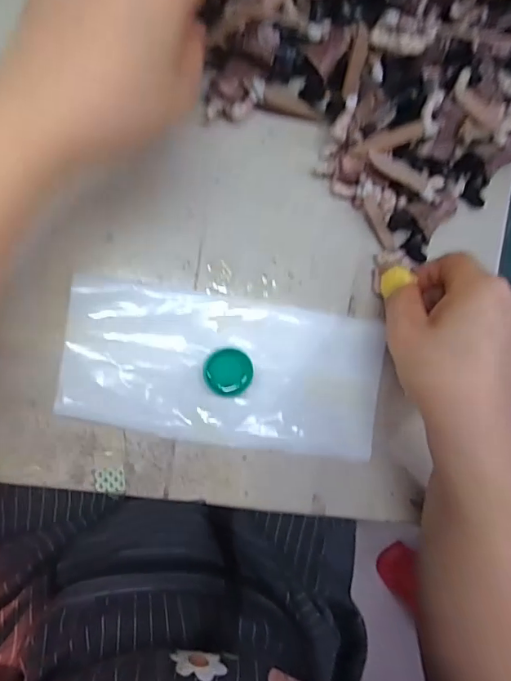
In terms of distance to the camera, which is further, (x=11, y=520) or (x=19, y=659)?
(x=11, y=520)

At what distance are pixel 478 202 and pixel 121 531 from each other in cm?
38.6

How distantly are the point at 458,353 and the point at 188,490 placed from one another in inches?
7.25

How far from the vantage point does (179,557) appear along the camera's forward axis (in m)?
0.39

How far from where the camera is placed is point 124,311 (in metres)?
0.30

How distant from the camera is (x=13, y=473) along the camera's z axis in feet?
0.93

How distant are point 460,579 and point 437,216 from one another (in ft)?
0.75

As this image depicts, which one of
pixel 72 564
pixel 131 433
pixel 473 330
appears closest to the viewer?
pixel 473 330

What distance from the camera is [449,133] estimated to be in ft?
1.06

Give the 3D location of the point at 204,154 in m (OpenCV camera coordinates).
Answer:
(-0.035, -0.121, 0.315)

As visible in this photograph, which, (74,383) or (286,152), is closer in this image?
(74,383)

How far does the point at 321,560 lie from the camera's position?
0.48 meters

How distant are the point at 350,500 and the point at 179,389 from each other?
143mm

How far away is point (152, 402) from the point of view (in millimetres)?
304

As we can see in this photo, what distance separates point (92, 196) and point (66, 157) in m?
0.11

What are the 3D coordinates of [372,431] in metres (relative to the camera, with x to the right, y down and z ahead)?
(0.080, 0.065, 0.339)

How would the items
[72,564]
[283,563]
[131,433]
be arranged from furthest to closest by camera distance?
[283,563]
[72,564]
[131,433]

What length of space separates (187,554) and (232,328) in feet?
0.69

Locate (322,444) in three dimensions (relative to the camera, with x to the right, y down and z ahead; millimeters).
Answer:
(46, 74, 335)

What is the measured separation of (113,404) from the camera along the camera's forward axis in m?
0.30

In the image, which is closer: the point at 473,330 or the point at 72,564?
the point at 473,330

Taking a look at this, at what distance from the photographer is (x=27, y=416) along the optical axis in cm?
28.6

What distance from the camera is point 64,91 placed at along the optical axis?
7.05 inches
